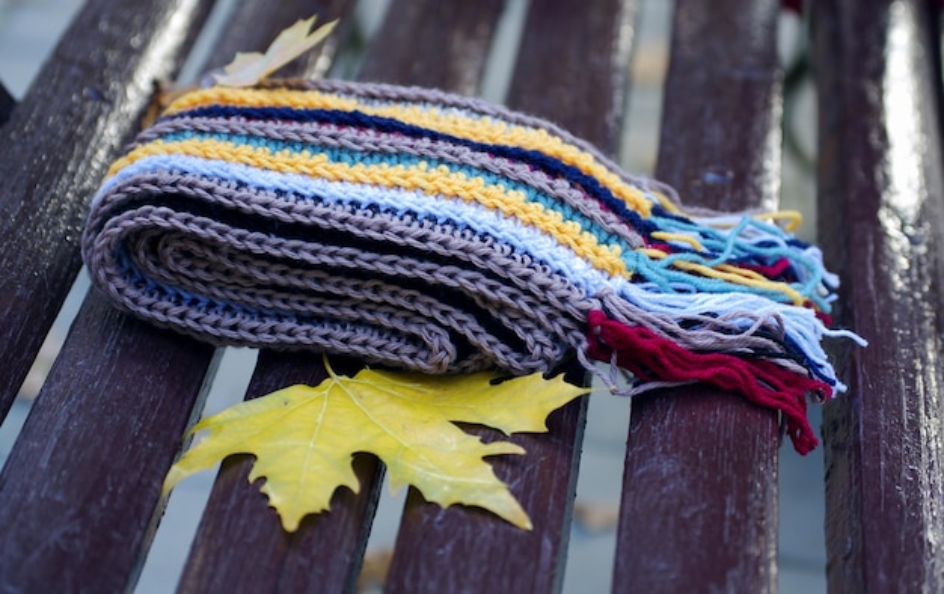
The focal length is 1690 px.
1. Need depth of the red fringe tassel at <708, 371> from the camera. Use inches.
roughly 27.5 inches
